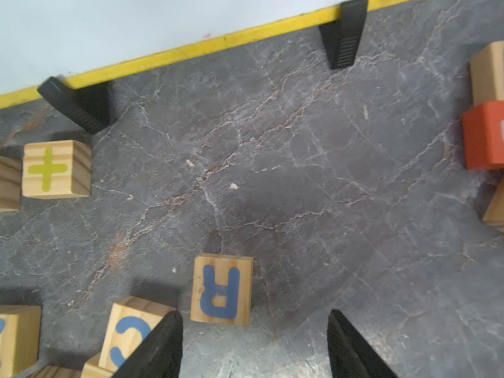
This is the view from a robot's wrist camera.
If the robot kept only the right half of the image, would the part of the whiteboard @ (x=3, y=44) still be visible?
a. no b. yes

a. no

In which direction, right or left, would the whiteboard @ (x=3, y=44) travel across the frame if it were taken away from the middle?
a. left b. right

a. left

